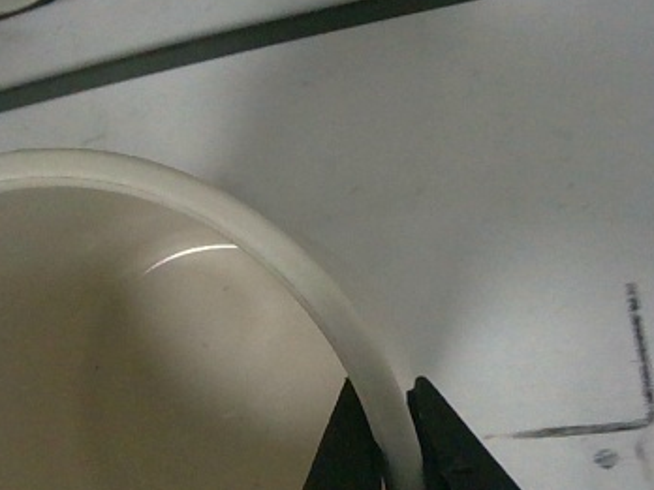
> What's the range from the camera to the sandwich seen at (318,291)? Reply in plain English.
I'd need a view that shows the sandwich, and this one doesn't.
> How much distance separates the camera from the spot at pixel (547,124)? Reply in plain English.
Roughly 8.1 in from the viewpoint.
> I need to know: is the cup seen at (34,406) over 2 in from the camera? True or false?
True.
